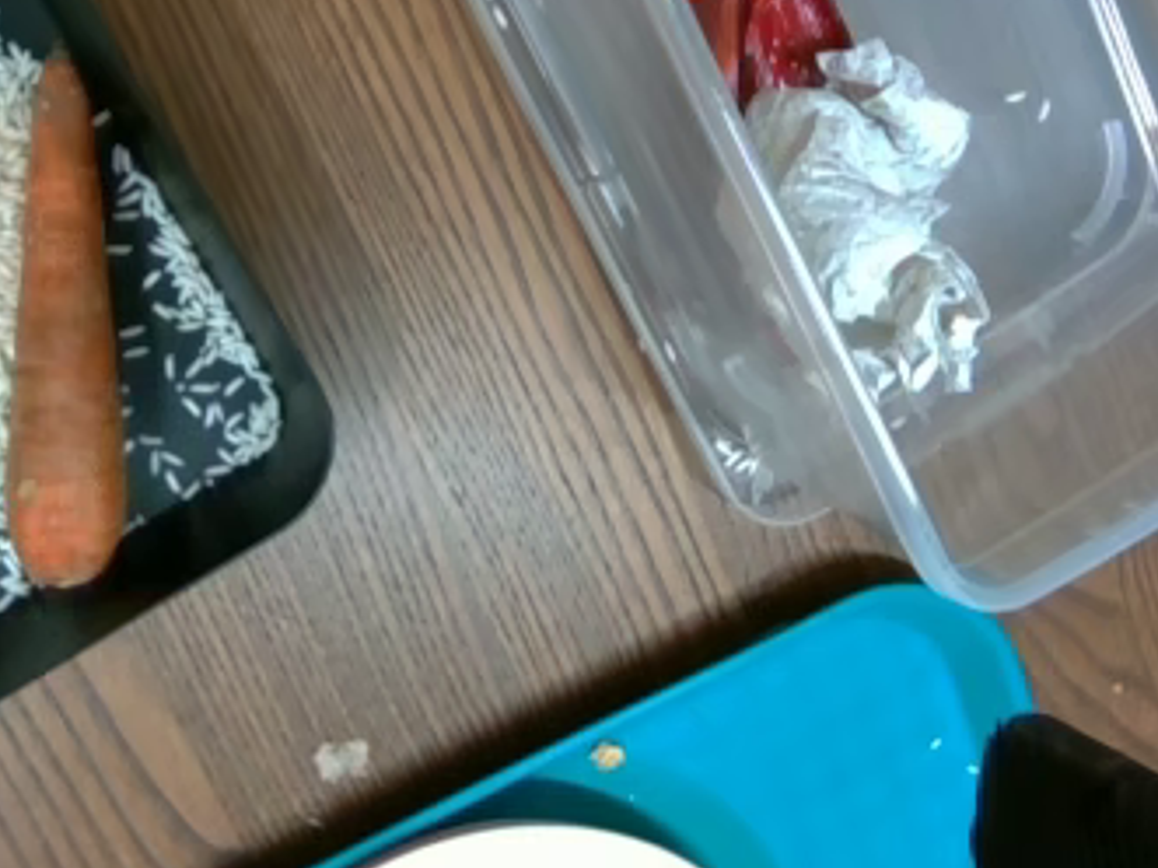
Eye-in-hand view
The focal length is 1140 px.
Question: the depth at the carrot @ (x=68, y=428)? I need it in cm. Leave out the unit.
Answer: 26.7

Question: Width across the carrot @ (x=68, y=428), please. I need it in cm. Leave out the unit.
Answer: 2.1

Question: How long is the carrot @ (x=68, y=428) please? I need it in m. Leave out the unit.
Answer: 0.126

